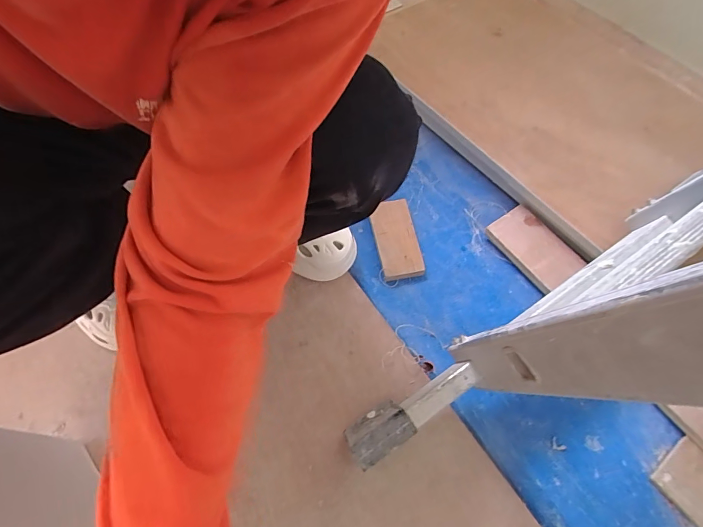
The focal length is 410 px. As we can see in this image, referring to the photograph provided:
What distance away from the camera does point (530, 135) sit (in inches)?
27.34

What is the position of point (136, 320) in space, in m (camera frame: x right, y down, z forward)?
(-0.134, 0.036, 0.262)

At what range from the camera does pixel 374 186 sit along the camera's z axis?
0.277 m

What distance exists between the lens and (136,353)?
0.256 meters

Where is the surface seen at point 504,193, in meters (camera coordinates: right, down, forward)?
(0.277, -0.126, 0.721)

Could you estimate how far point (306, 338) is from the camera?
57.1 centimetres

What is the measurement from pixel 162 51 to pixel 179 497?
244 mm

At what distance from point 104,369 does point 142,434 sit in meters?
0.375

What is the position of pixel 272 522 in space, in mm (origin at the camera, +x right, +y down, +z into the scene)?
(-89, 296, 470)

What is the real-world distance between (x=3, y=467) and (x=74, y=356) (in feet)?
0.762

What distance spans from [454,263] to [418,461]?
310mm

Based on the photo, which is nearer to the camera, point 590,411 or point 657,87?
point 590,411

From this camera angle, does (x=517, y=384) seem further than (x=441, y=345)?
No

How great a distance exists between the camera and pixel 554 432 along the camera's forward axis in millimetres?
532

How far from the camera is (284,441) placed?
50.2 centimetres

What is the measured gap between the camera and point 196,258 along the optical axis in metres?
0.255

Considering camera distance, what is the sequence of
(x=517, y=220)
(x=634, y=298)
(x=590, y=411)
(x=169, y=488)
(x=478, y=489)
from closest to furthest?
(x=634, y=298), (x=169, y=488), (x=478, y=489), (x=590, y=411), (x=517, y=220)

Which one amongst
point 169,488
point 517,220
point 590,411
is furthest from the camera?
point 517,220

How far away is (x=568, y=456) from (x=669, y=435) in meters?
0.141

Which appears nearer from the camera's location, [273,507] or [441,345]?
[273,507]

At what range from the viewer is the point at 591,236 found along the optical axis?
0.582 metres

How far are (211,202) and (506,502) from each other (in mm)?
463

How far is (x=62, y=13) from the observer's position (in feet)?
0.622
